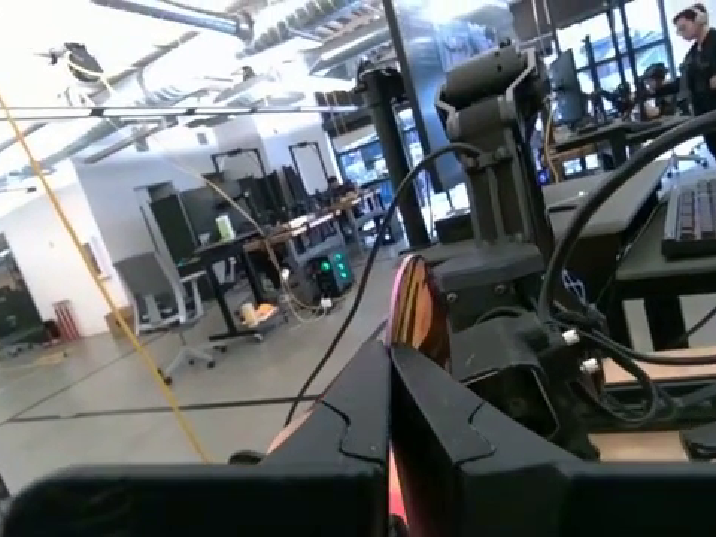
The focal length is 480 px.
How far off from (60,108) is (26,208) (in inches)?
65.32

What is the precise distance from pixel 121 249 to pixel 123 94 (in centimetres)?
170.8

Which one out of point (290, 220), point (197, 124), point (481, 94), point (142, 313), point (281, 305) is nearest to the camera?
point (481, 94)

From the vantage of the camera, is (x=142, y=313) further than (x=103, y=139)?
No

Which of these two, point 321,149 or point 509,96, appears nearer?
point 509,96

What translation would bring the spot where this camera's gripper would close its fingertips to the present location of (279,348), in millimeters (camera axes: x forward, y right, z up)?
(3799, -646, -629)

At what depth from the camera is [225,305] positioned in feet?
14.204

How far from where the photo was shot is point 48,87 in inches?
174.74

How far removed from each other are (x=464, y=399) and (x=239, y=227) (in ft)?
15.312

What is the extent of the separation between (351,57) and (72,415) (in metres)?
4.533

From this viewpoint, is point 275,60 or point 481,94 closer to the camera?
point 481,94

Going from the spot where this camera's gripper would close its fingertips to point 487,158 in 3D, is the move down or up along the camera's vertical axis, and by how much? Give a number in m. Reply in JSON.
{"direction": "up", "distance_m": 0.098}

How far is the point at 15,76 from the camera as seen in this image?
4114mm

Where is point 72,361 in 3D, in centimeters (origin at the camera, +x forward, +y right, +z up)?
(535.4, -327.5, -106.7)

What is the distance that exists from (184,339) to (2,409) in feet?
6.520

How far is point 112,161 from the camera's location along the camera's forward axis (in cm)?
541.7

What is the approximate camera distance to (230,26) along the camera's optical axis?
4291mm

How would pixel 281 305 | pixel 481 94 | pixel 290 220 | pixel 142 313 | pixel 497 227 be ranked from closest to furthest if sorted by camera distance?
pixel 497 227
pixel 481 94
pixel 142 313
pixel 281 305
pixel 290 220

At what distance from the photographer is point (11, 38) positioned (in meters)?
3.828

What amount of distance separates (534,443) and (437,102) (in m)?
0.403

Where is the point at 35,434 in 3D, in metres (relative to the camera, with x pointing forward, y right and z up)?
(3.598, -2.509, -1.291)

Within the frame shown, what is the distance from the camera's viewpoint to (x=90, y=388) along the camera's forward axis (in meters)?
4.407

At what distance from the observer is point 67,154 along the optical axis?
17.200 feet

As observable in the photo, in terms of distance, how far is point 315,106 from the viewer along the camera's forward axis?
5.564m

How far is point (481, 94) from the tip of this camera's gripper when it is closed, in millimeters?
354

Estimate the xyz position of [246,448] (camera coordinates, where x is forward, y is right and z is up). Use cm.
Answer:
(250.9, -58.7, -94.7)

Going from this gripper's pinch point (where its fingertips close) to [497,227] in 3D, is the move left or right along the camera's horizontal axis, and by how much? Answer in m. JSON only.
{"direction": "right", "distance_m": 0.093}
